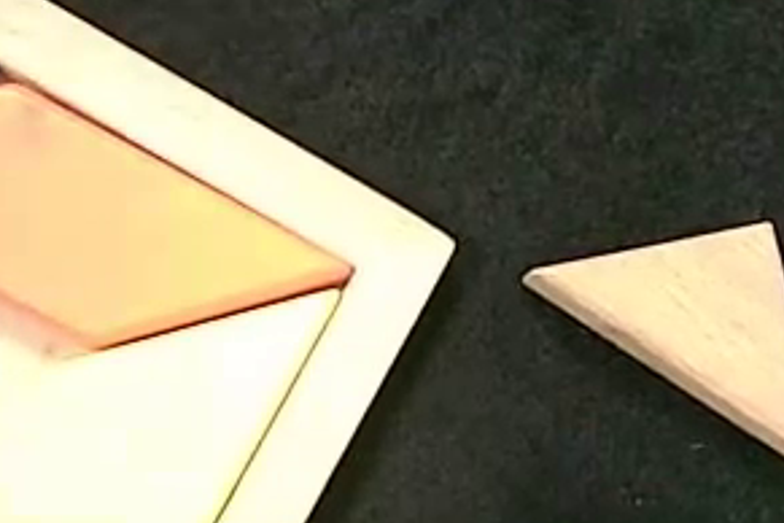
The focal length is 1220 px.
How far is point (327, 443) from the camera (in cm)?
16.3
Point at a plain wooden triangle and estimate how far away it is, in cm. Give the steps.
Location: (699, 322)
Opposite edges: (670, 381), (771, 228)
Apparent span = sqrt((771 - 670)**2 + (381 - 228)**2) = 183 px
Physical span ~ 2.5 cm
Distance from the camera = focal length * physical span / apparent span = 1220 * 2.5 / 183 = 16.7 cm
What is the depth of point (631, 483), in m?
0.173
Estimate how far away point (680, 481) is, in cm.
17.3
